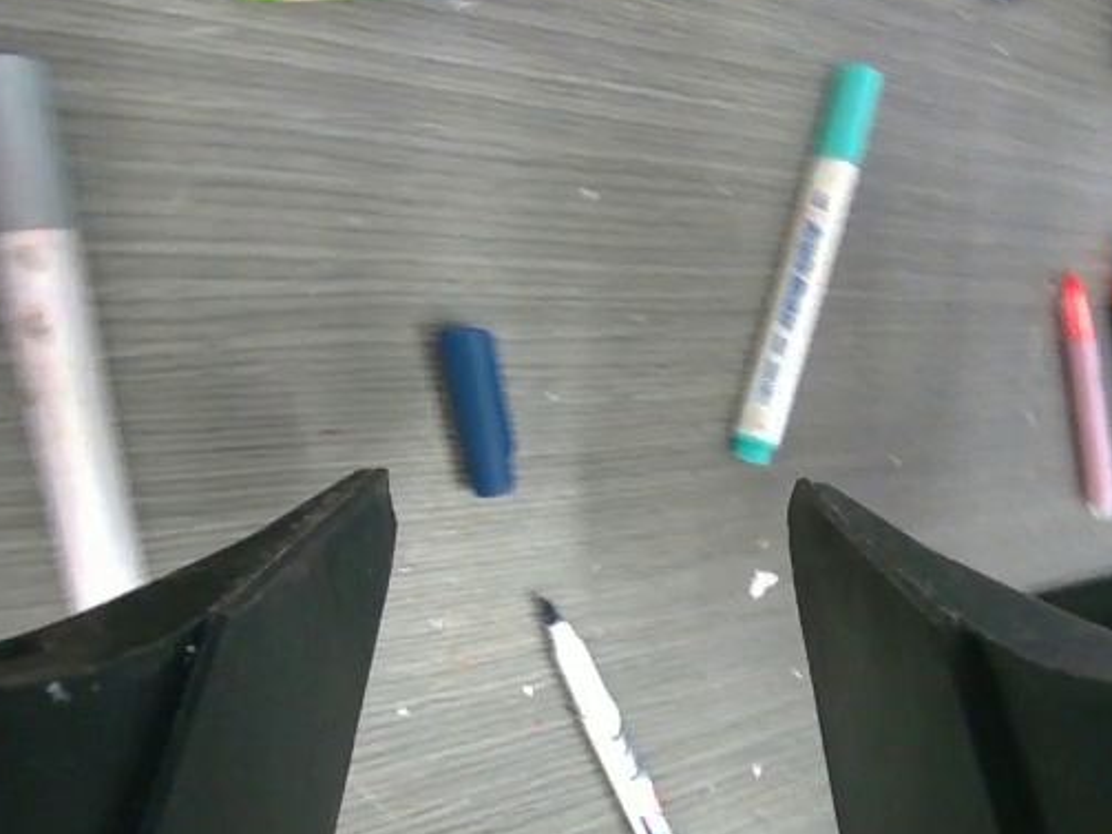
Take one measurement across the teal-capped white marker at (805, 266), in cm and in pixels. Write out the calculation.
Real size ≈ 12.3 cm
Opposite edges: (749, 463), (864, 65)
Size in the image = sqrt((864 - 749)^2 + (463 - 65)^2) = 414 px
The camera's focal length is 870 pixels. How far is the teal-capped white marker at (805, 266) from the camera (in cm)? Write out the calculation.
Depth = focal length * real size / size in the image = 870 * 12.3 / 414 = 25.8 cm
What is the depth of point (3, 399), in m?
0.16
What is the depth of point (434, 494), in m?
0.21
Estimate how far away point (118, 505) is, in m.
0.17
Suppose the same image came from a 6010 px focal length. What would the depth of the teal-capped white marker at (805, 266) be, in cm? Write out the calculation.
Depth = focal length * real size / size in the image = 6010 * 12.3 / 414 = 178.6 cm
